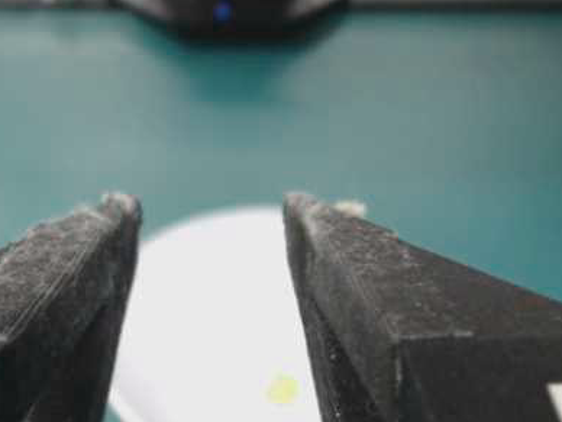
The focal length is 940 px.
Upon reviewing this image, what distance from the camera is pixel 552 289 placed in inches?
20.59

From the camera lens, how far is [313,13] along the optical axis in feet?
2.44

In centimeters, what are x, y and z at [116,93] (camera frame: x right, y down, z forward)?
(-11.6, -8.3, 65.9)

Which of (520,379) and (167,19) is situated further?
(167,19)

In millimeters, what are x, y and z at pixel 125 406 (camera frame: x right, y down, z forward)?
(-61, 77, 371)

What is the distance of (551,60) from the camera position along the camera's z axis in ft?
2.38

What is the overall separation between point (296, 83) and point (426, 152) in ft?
0.38

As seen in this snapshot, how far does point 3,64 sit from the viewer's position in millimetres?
684

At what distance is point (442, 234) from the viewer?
555 millimetres

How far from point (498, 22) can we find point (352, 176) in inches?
10.05

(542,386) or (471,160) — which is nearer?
(542,386)

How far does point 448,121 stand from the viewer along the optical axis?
0.65 metres

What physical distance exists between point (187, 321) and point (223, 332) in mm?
19

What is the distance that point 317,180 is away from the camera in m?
0.59

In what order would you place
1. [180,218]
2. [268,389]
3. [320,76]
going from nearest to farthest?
[268,389]
[180,218]
[320,76]

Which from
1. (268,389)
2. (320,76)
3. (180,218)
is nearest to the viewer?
(268,389)

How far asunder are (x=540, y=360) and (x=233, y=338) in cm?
38.1

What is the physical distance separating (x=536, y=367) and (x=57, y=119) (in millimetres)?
576

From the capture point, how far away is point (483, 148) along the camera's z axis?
2.056 feet

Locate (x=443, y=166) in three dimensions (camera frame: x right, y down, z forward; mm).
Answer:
(104, -29, 609)

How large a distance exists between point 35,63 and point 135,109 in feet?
0.33

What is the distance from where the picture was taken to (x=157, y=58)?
70.1 cm

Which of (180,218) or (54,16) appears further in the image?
(54,16)
